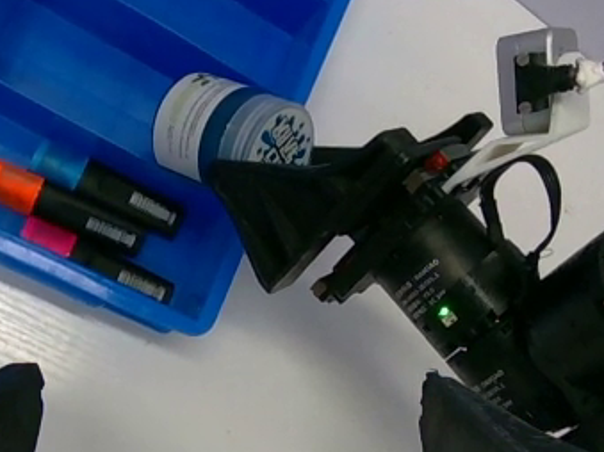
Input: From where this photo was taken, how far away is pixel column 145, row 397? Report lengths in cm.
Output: 46 cm
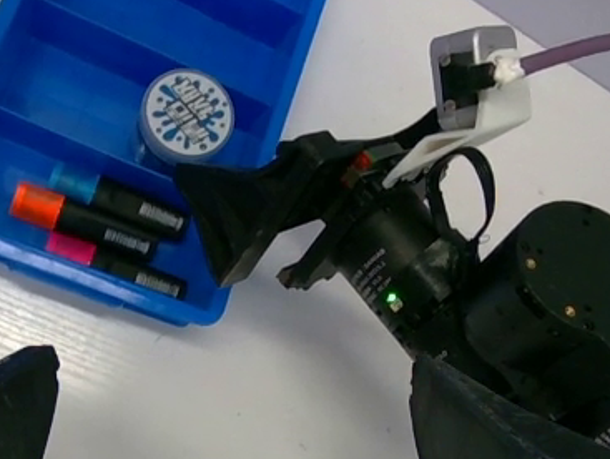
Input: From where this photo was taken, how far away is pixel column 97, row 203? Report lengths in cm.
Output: 46 cm
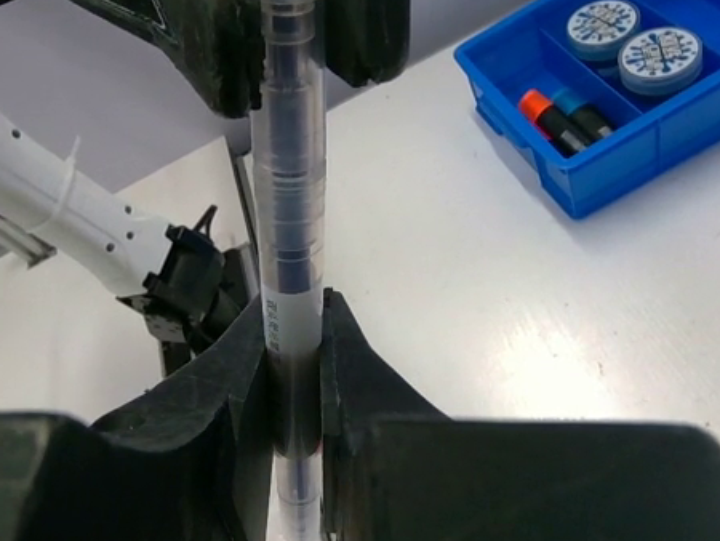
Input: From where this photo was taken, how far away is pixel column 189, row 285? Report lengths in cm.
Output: 53 cm
